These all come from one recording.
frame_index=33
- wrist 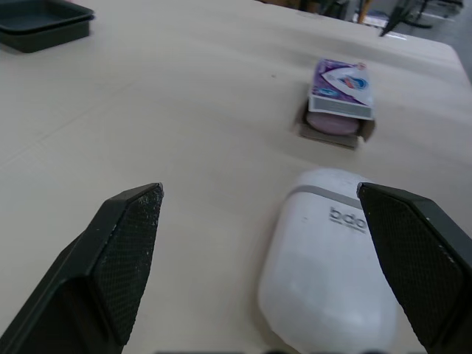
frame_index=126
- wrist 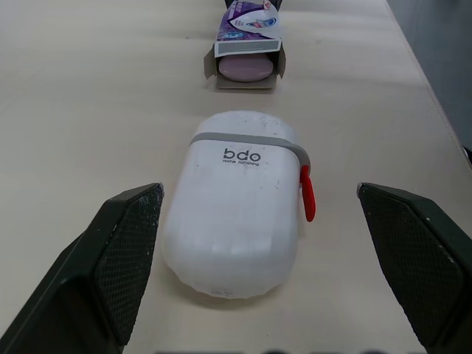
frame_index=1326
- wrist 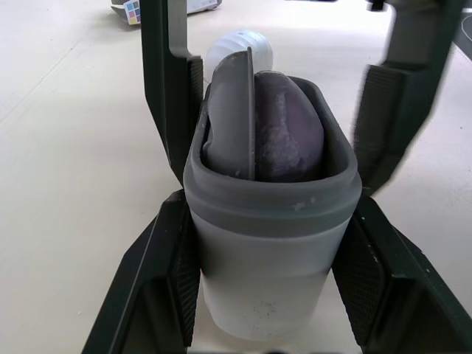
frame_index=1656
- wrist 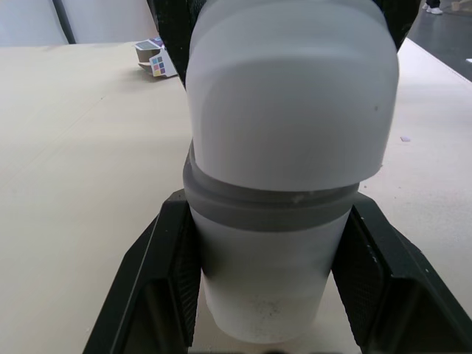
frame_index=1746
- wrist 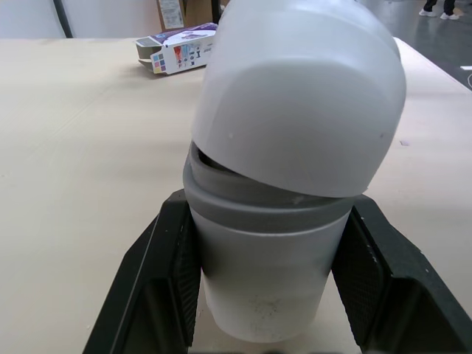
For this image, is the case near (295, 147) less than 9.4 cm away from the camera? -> yep
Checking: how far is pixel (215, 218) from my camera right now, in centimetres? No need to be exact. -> 6 cm
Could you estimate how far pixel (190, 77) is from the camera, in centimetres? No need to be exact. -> 35 cm
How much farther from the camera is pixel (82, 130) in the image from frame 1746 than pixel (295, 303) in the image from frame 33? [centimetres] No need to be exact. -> 13 cm
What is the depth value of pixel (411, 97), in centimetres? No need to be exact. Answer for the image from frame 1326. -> 8 cm
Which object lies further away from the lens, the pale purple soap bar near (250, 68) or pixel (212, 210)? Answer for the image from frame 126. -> the pale purple soap bar near (250, 68)
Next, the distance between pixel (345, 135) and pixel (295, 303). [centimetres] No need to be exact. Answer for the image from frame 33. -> 20 cm
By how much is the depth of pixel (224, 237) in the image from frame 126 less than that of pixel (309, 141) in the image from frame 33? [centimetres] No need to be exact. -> 15 cm
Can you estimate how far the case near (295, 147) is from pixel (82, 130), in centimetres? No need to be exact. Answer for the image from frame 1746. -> 25 cm
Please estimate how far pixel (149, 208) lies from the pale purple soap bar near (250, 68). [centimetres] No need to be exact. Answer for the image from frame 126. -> 20 cm
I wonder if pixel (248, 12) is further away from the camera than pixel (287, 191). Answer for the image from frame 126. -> yep
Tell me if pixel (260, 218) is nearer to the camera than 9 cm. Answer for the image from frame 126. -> nope
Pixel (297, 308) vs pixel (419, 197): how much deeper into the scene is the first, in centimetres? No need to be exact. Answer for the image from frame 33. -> 4 cm
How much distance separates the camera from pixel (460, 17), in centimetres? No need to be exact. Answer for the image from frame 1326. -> 7 cm
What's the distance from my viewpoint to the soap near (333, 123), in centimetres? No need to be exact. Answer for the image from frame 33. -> 26 cm
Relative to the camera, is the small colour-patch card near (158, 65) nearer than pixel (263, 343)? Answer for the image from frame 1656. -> nope
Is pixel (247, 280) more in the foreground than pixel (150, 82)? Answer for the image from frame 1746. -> yep
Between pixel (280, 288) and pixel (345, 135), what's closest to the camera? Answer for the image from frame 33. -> pixel (280, 288)
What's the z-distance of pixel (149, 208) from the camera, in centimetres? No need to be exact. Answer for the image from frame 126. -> 9 cm
